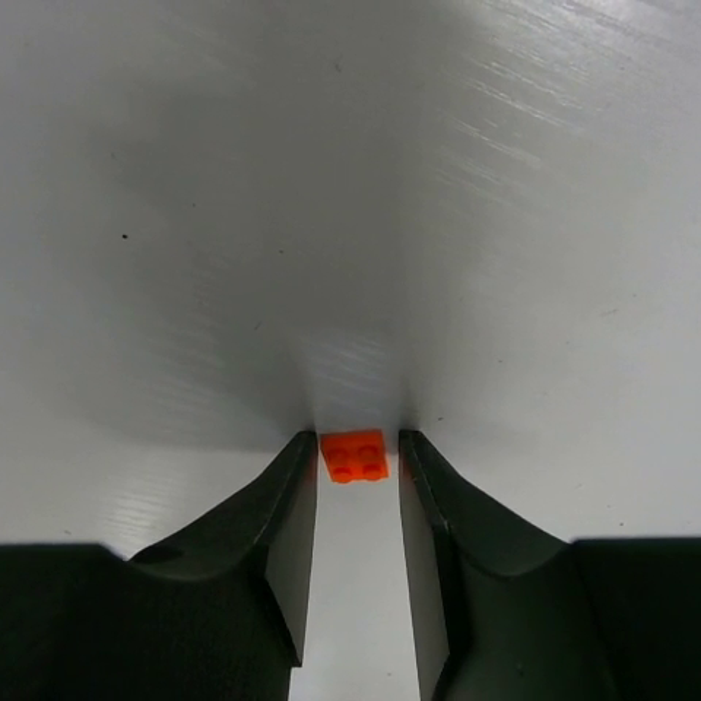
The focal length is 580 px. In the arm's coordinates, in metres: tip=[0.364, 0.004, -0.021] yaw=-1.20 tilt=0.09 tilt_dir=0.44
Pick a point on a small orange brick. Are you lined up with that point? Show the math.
Small orange brick: at (354, 456)
Where the gripper would land: (356, 441)
Offset right in the picture ≈ -0.001 m
Offset up in the picture ≈ -0.001 m
Picture right, in the arm's axes = (cos(yaw), sin(yaw)) = (cos(-1.20), sin(-1.20)) = (0.362, -0.932)
Picture up, in the arm's axes = (-sin(yaw), cos(yaw)) = (0.932, 0.362)
Move = offset right × picture right + offset up × picture up = -0.001 × (0.362, -0.932) + (-0.001) × (0.932, 0.362) = (-0.001, 0.001) m
Goal = tip + move = (0.364, 0.004) + (-0.001, 0.001) = (0.363, 0.005) m
Length of the move = √((-0.001)² + 0.001²) = 0.001 m
Lined up (within 0.02 m)? 0.001 < 0.02, so yes
